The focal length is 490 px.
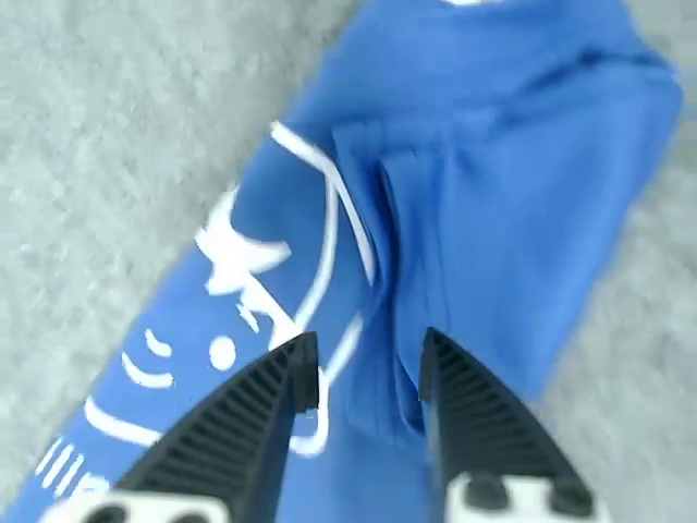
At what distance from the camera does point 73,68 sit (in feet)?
0.683

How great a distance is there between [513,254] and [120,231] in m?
0.155

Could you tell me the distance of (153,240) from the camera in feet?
0.658

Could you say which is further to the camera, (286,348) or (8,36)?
(8,36)

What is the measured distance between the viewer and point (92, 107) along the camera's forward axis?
0.677ft

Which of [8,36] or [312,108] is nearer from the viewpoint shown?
[312,108]

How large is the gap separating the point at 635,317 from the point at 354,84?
0.126m

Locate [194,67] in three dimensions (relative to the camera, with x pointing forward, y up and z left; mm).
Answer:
(196, 78, 61)

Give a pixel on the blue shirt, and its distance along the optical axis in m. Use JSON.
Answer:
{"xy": [524, 196], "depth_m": 0.167}

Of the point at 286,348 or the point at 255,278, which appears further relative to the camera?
the point at 255,278

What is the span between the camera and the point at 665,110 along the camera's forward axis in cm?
15.7

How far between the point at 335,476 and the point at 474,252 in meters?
0.096

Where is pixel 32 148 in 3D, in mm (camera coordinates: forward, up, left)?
(213, 49, 136)

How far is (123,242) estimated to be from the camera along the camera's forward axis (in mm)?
204

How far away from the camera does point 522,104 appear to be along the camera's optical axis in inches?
6.58

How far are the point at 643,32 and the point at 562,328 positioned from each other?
0.335ft

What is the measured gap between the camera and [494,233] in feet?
0.556

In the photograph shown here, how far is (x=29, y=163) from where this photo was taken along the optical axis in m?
0.213
